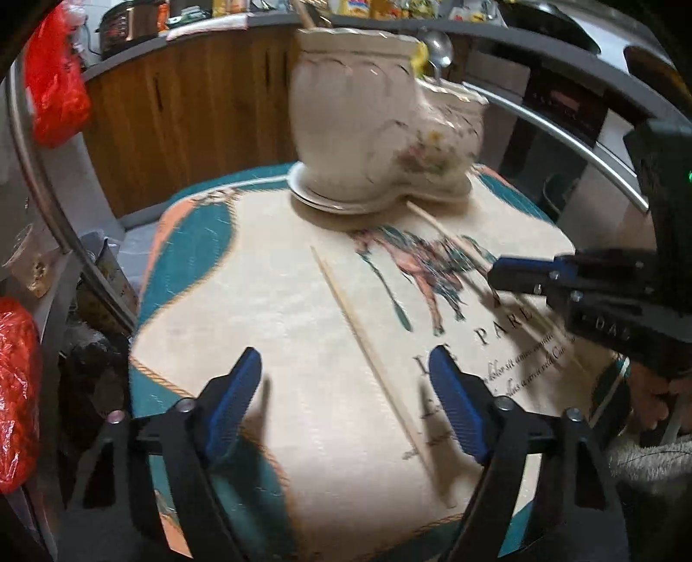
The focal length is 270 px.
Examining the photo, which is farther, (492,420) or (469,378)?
(469,378)

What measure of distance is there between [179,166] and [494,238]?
3.595 feet

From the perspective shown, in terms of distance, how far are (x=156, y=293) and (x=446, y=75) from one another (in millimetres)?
802

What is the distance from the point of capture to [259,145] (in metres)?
0.93

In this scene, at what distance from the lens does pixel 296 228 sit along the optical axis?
0.21 metres

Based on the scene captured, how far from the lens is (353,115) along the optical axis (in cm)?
14.1

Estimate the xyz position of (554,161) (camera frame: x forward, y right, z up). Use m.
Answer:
(0.364, 0.424, 0.246)

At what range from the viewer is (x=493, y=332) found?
0.524ft

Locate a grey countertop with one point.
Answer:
(268, 19)

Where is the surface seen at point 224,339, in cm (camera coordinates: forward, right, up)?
(14.4, -7.0, -3.3)

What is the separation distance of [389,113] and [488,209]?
17.3cm

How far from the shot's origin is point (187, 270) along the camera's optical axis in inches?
6.71

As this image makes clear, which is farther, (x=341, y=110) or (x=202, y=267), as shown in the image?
(x=202, y=267)

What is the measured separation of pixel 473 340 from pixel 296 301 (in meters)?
0.12

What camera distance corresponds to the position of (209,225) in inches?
7.93

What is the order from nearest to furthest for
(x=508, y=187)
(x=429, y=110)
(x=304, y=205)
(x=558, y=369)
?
1. (x=558, y=369)
2. (x=429, y=110)
3. (x=304, y=205)
4. (x=508, y=187)

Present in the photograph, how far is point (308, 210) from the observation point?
0.735 ft

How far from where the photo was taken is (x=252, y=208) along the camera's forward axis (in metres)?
0.22
